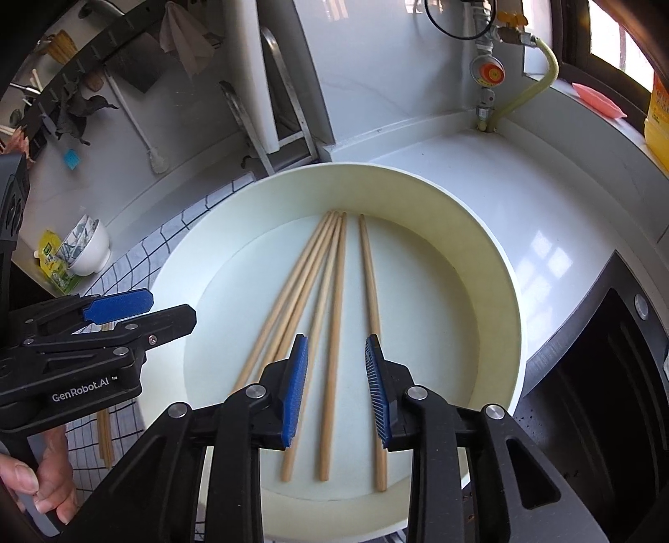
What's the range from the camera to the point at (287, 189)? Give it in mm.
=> The depth is 241 millimetres.
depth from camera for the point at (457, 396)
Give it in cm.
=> It's 15.3 centimetres away.
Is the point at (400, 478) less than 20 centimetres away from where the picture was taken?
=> Yes
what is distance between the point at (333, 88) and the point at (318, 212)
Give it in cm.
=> Best guess: 16.6 centimetres.
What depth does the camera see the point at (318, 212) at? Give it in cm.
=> The camera is 26.2 centimetres from the point at (318, 212).
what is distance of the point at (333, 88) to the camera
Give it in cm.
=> Maybe 24.9 centimetres.
